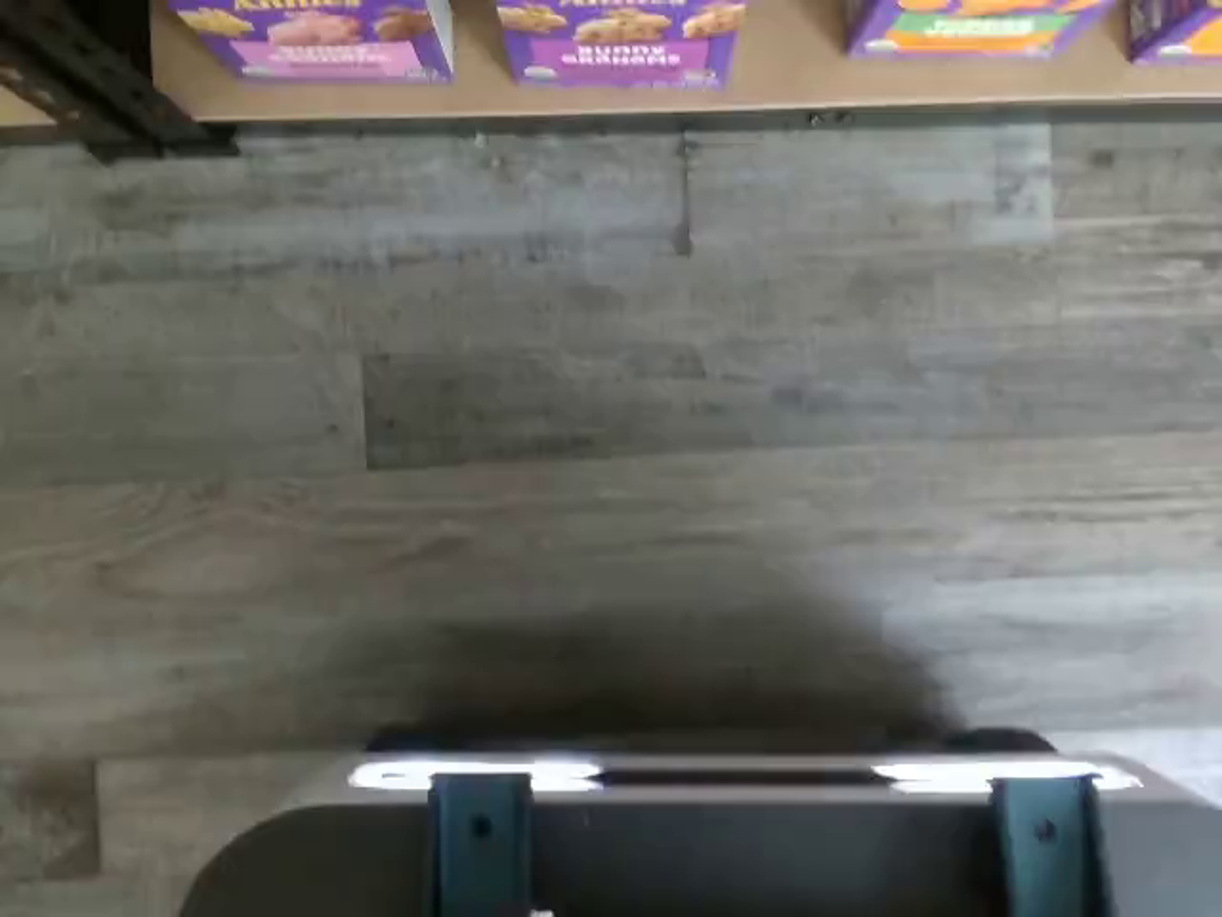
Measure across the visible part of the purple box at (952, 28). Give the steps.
Physical size ≈ 14.3 cm
Opposite edges: (850, 28), (1087, 28)
Size in pixels = 1087 - 850 = 237 px
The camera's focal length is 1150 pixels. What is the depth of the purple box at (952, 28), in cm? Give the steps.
Depth = focal length * physical size / size in pixels = 1150 * 14.3 / 237 = 69.4 cm
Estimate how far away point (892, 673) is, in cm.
82.8
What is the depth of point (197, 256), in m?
0.832
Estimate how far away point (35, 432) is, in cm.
82.9
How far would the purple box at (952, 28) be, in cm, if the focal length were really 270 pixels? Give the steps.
Depth = focal length * physical size / size in pixels = 270 * 14.3 / 237 = 16.3 cm
